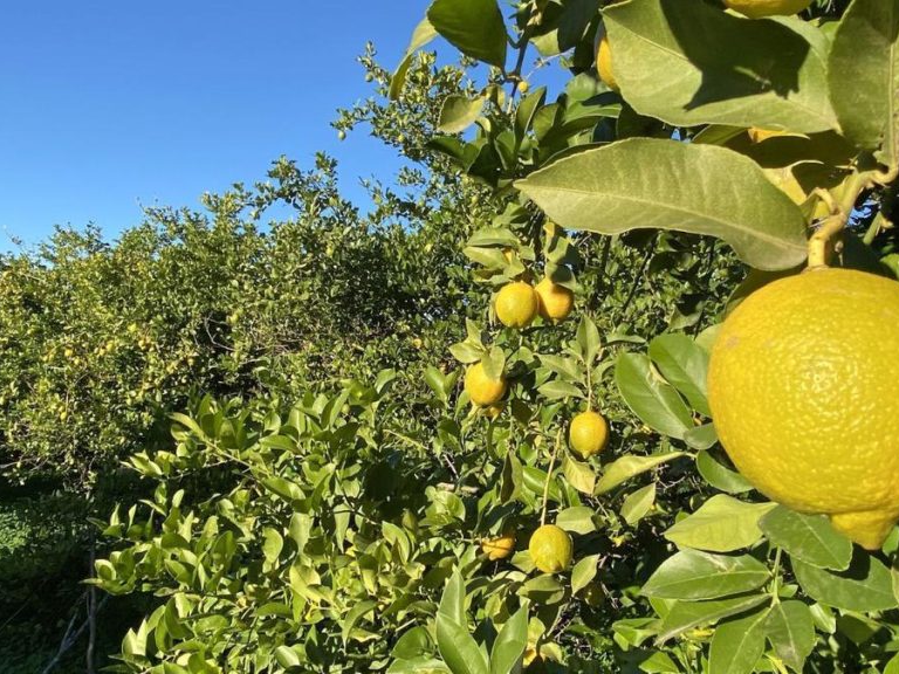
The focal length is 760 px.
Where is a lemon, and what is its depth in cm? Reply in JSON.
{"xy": [844, 398], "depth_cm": 19.4}
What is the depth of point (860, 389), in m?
0.192
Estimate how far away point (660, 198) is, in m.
0.212
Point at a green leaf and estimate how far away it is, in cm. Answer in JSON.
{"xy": [674, 195], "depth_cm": 21.2}
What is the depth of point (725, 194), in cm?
21.0
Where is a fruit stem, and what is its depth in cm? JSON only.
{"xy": [836, 219], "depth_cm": 21.6}
